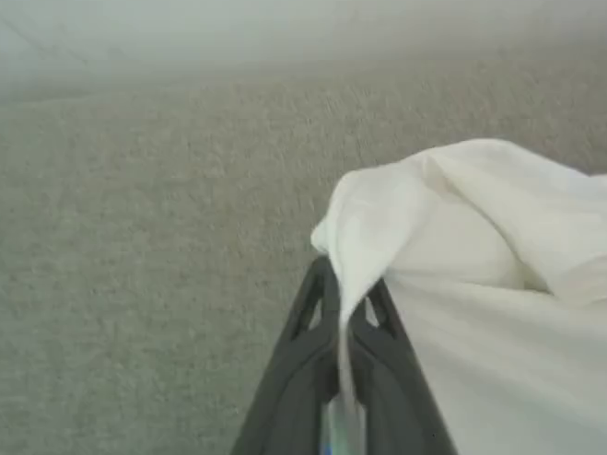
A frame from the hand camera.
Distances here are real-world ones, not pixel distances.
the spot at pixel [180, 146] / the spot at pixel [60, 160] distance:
61 mm
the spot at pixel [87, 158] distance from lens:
249 mm
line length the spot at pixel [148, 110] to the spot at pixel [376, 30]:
157 mm
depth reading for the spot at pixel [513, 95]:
237 mm
